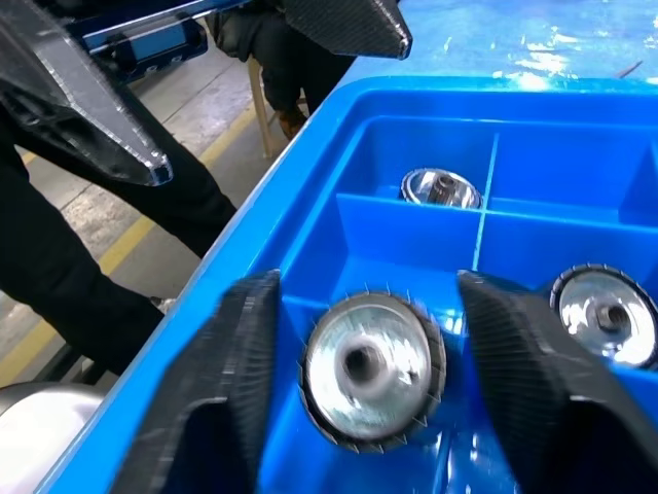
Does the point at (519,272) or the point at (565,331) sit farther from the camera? point at (519,272)
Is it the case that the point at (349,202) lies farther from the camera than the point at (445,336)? yes
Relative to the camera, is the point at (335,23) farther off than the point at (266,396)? yes
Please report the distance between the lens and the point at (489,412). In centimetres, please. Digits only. 9.0
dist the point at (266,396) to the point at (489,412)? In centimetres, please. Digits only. 5.0
